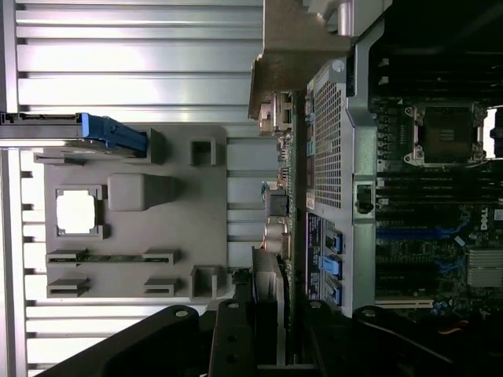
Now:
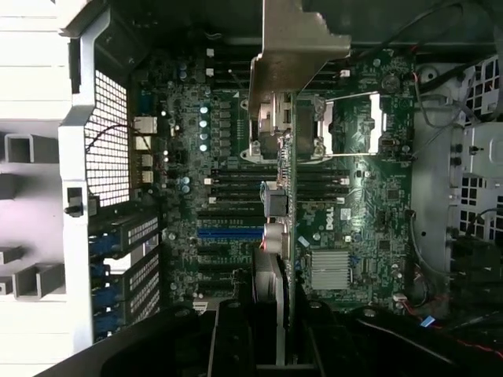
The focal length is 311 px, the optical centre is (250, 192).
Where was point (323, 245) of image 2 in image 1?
[478, 244]
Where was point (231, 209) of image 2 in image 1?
[393, 210]
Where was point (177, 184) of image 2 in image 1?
hidden
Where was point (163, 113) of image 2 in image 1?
hidden
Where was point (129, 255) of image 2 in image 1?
hidden
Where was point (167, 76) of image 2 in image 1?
hidden
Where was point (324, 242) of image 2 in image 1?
[478, 241]
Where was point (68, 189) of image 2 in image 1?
[359, 187]
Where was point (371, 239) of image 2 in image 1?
out of view
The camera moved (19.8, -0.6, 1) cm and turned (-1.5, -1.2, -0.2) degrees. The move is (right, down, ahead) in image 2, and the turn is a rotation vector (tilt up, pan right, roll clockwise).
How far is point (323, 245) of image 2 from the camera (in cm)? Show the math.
Same point in image 1: (478, 244)
Lens distortion: small
With the camera's turn undone = (478, 244) rotated by (1.5, 1.2, 0.2) degrees = (487, 237)
Shift in x = 487 - 323 = 164 px
Pixels from centre = 487 - 250 = 237 px
Depth = (focal length * move right - pixels from centre * move ahead) / shift = (311 * 19.8 - 237 * 1) / 164 = (6157.8 - 237) / 164 = 5920.8 / 164 = 36.1 cm
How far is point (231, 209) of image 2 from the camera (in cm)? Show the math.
Same point in image 1: (393, 210)
Lens distortion: small
With the camera's turn undone = (393, 210) rotated by (1.5, 1.2, 0.2) degrees = (401, 202)
Shift in x = 401 - 231 = 170 px
Pixels from centre = 401 - 250 = 151 px
Depth = (focal length * move right - pixels from centre * move ahead) / shift = (311 * 19.8 - 151 * 1) / 170 = (6157.8 - 151) / 170 = 6006.8 / 170 = 35.3 cm
